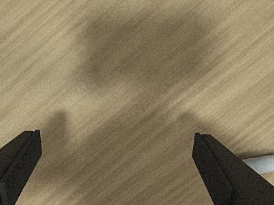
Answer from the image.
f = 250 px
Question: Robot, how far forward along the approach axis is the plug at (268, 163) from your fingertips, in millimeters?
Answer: ~33mm

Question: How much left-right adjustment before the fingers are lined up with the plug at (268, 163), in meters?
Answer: right: 0.092m

